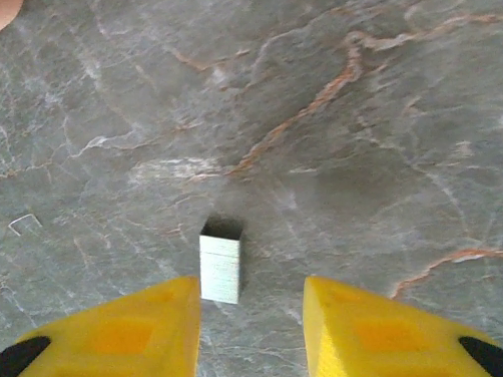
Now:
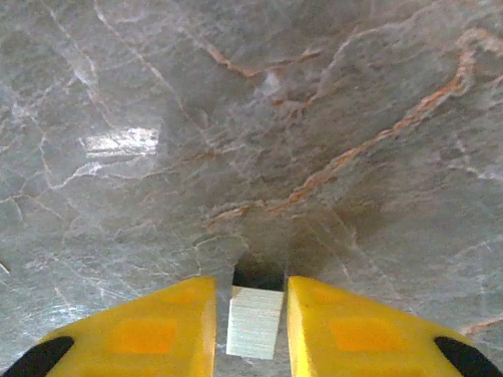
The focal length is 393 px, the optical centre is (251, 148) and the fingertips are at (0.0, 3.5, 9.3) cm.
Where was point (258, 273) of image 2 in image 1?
[222, 228]
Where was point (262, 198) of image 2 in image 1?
[219, 164]
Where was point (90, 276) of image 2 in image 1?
[99, 230]
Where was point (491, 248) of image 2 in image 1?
[403, 208]
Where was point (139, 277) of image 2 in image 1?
[135, 231]
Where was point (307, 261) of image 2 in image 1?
[259, 218]
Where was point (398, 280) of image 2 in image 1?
[333, 236]
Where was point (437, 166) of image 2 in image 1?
[347, 138]
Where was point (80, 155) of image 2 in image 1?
[91, 131]
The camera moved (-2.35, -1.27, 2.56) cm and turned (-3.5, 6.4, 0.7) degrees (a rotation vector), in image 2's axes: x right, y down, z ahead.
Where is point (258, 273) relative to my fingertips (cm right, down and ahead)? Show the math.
In image 1: (222, 228)
Lens distortion: small
Corrected for the turn = (222, 228) rotated by (3.5, -6.4, -0.7) degrees = (179, 205)
Parallax in x = 179 − 258 = -79 px
Pixels from centre = 179 − 251 = -72 px
Depth = (focal length × move right − pixels from centre × move ahead) ÷ parallax = (393 × (-2.35) − (-72) × 2.56) ÷ (-79) = (-923.55 − (-184.32)) ÷ (-79) = -739.23 ÷ (-79) = 9.4 cm
Right of the camera = (x − centre x) × depth ÷ focal length = (258 − 251) × 9.4 ÷ 393 = 0.2 cm
Down from the camera = (y − centre y) × depth ÷ focal length = (273 − 148) × 9.4 ÷ 393 = 3.0 cm
Offset = (right, down, depth) − fingertips = (0.2, 3.0, 9.4) − (0.0, 3.5, 9.3) = (0.2, -0.5, 0.1) cm
Between the fingers? yes
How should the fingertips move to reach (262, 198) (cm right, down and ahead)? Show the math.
In image 1: (219, 164)
Lens distortion: small
Corrected for the turn = (219, 164) rotated by (3.5, -6.4, -0.7) degrees = (174, 141)
Parallax in x = 174 − 262 = -88 px
Pixels from centre = 174 − 251 = -77 px
Depth = (focal length × move right − pixels from centre × move ahead) ÷ parallax = (393 × (-2.35) − (-77) × 2.56) ÷ (-88) = (-923.55 − (-197.12)) ÷ (-88) = -726.43 ÷ (-88) = 8.3 cm
Right of the camera = (x − centre x) × depth ÷ focal length = (262 − 251) × 8.3 ÷ 393 = 0.2 cm
Down from the camera = (y − centre y) × depth ÷ focal length = (198 − 148) × 8.3 ÷ 393 = 1.1 cm
Offset = (right, down, depth) − fingertips = (0.2, 1.1, 8.3) − (0.0, 3.5, 9.3) = (0.2, -2.4, -1.0) cm
Between the fingers? no
